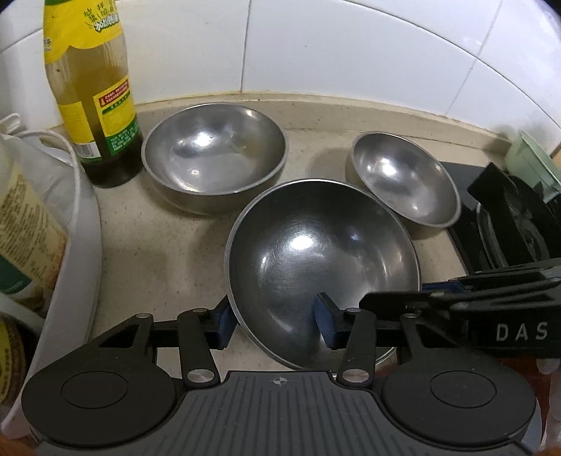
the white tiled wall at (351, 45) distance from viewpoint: 0.210 m
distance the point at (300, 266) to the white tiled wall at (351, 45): 0.237 m
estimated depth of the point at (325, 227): 0.154 m
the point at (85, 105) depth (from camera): 0.122 m
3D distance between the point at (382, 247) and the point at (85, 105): 0.225 m
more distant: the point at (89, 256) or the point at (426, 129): the point at (426, 129)
